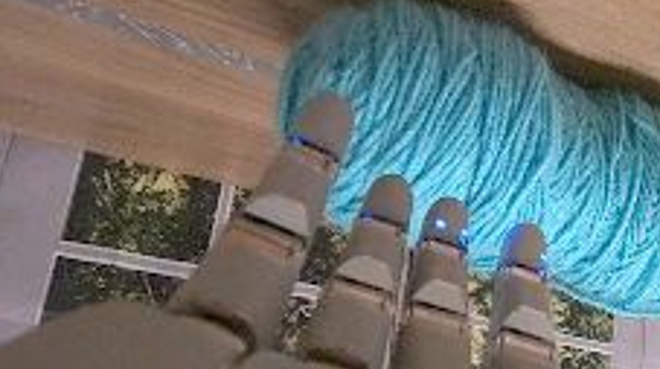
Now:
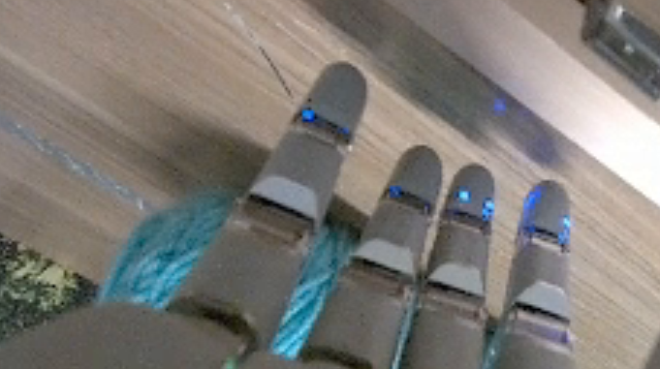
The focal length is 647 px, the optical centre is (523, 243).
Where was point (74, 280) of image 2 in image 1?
[184, 181]
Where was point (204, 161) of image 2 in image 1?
out of view
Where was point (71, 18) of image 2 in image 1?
out of view
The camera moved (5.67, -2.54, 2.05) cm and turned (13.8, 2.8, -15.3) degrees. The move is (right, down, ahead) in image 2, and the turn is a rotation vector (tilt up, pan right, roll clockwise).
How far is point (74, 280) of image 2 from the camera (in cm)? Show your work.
Match in image 1: (184, 181)
Lens distortion: small
With the camera's turn undone = (184, 181) rotated by (-13.8, -2.8, 15.3) degrees = (155, 243)
Disparity in x = 155 - 74 = 81 px
Pixels from centre = 155 - 523 = -368 px
Depth = (focal length * move right - pixels from centre * move ahead) / disparity = (647 * 5.67 - (-368) * 2.05) / 81 = (3668.49 - (-754.4)) / 81 = 4422.89 / 81 = 54.6 cm
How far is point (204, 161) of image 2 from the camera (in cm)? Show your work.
Match in image 1: out of view, so can't triangulate
Depth: about 29.2 cm
